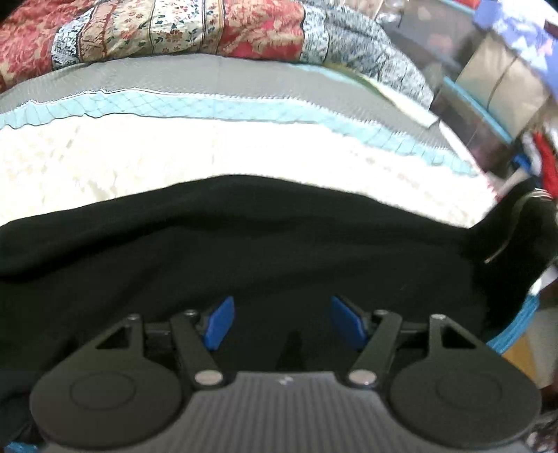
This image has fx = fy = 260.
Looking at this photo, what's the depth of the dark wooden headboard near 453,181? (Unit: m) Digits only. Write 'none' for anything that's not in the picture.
none
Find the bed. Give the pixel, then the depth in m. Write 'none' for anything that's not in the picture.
244,153, 0.314 metres
